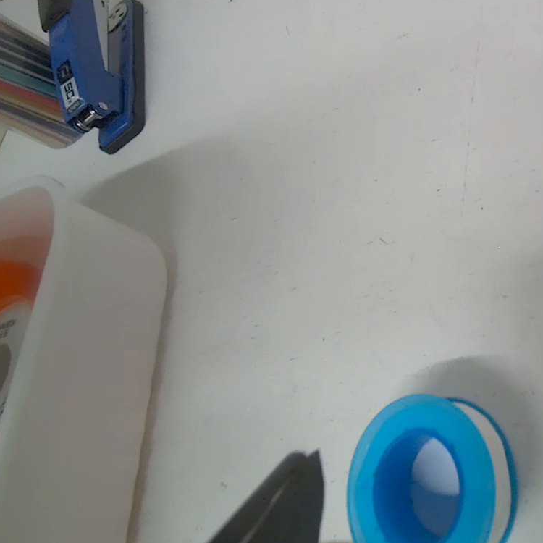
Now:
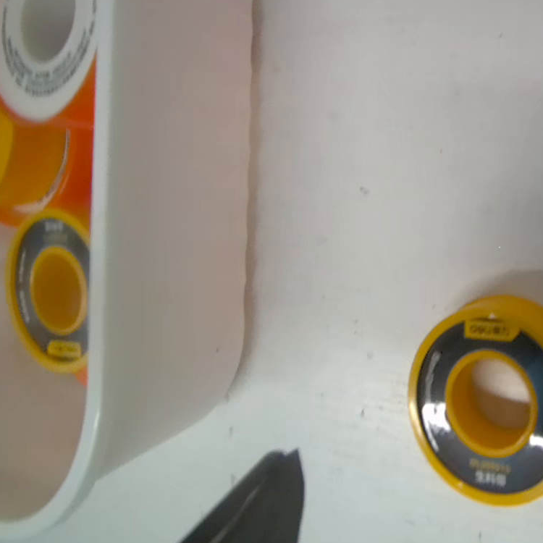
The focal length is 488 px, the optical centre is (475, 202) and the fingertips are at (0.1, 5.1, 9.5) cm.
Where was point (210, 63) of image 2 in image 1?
[107, 397]
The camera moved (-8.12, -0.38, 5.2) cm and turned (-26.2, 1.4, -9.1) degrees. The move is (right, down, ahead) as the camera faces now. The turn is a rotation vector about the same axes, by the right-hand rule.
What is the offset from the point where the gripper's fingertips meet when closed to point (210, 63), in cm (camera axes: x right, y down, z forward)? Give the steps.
Same point in image 1: (107, 397)
Lens distortion: small
Without the rotation = (107, 397) rotated by (26.2, -1.4, 9.1) degrees = (97, 108)
Shift in x = 97 - 210 = -113 px
Pixels from centre = 97 - 475 = -378 px
Depth = (focal length × move right - pixels from centre × move ahead) / shift = (488 × (-8.12) - (-378) × 5.2) / (-113) = (-3962.56 - (-1965.6)) / (-113) = -1996.96 / (-113) = 17.7 cm
Right of the camera ≈ -9.7 cm
Down from the camera ≈ -4.7 cm
Offset = (right, down, depth) - fingertips = (-9.7, -4.7, 17.7) - (0.1, 5.1, 9.5) = (-9.8, -9.8, 8.2) cm
If I closed now, would that point be between the fingertips? no
